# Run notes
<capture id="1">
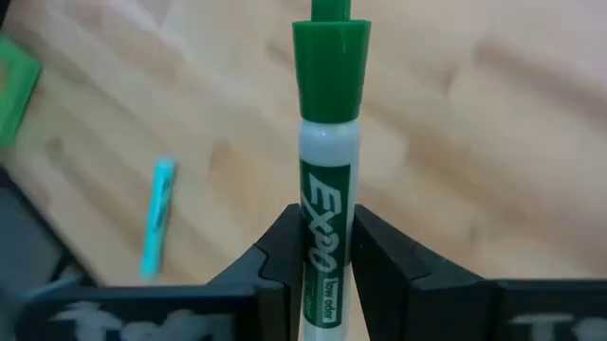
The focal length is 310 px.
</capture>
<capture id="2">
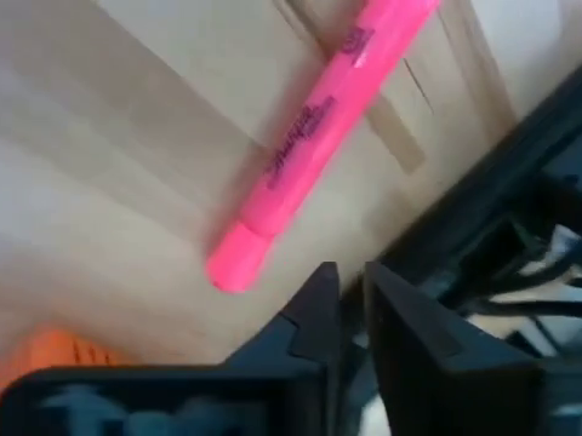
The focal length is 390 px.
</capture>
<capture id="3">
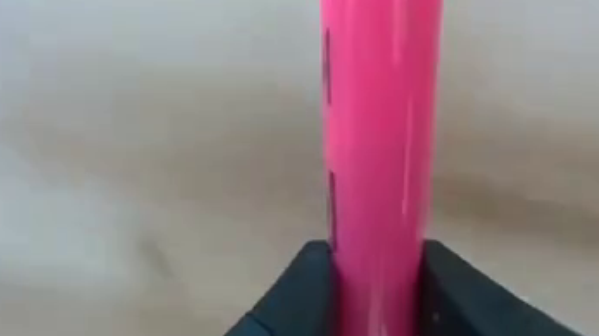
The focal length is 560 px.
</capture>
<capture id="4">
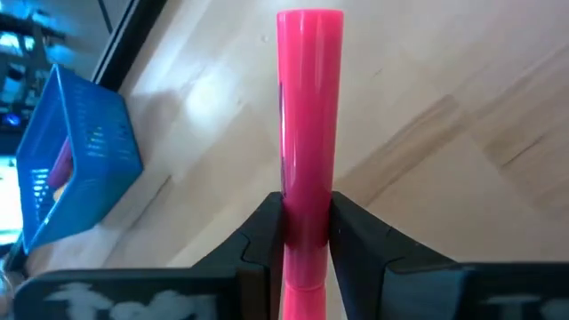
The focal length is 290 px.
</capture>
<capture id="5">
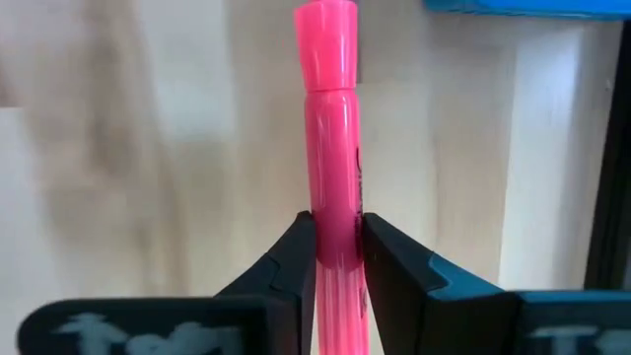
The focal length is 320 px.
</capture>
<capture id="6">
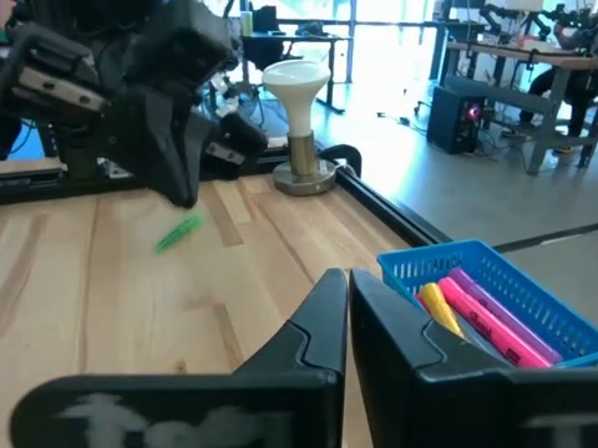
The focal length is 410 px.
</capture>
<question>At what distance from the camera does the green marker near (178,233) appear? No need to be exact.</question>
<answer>19 inches</answer>
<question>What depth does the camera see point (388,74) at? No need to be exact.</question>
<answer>188 inches</answer>
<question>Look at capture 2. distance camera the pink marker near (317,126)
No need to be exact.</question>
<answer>5 inches</answer>
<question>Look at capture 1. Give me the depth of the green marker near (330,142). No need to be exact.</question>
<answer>3 inches</answer>
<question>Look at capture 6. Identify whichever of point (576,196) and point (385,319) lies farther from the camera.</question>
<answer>point (576,196)</answer>
